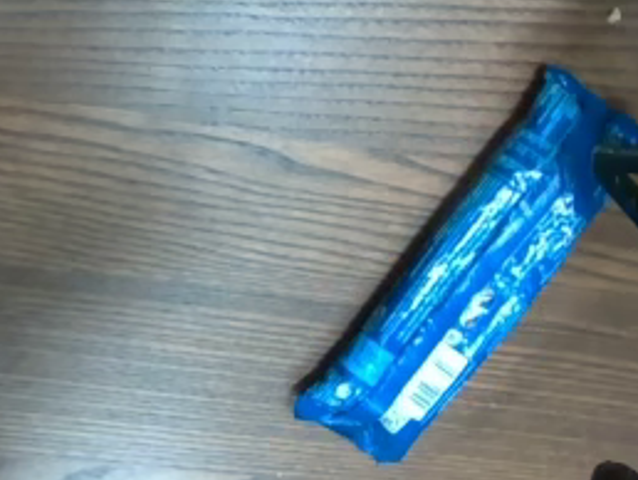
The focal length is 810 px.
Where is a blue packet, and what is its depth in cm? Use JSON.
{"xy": [453, 308], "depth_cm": 36.3}
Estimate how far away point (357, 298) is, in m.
0.380
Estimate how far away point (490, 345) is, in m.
0.372
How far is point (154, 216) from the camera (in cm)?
35.8
